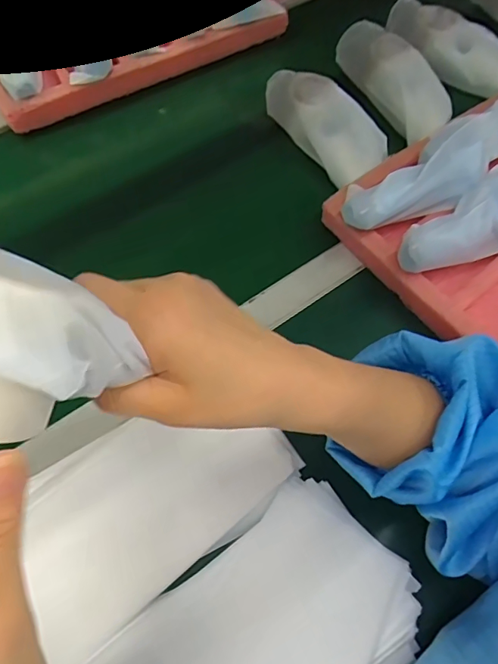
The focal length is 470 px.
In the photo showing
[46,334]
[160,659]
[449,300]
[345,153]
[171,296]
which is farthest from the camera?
[345,153]

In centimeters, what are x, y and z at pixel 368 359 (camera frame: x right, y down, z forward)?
(8.7, 2.0, 34.7)

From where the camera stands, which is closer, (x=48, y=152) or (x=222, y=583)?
(x=222, y=583)

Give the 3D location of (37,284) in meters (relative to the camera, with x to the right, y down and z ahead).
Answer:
(-0.070, -0.016, 0.156)

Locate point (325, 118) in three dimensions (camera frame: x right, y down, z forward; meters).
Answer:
(0.091, -0.253, 0.562)

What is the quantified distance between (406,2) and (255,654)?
2.611 feet

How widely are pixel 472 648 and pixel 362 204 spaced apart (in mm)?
357

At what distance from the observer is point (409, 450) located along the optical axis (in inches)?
11.52

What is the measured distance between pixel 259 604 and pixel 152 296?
0.28 metres

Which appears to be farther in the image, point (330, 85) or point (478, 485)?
point (330, 85)

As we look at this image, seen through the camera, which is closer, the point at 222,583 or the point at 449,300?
the point at 222,583

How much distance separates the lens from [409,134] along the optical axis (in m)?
0.60

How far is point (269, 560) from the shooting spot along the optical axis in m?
0.37

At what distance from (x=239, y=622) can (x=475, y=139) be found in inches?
19.29

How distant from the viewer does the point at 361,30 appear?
0.64m

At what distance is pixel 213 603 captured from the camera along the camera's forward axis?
36.1 cm

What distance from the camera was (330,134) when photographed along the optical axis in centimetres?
56.2

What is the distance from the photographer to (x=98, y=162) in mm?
674

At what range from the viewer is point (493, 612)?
0.27 meters

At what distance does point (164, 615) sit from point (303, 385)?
0.767 feet

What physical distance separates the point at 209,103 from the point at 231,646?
0.66m

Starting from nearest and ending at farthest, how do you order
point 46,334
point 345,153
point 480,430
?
1. point 46,334
2. point 480,430
3. point 345,153

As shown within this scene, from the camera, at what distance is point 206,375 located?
0.712 ft
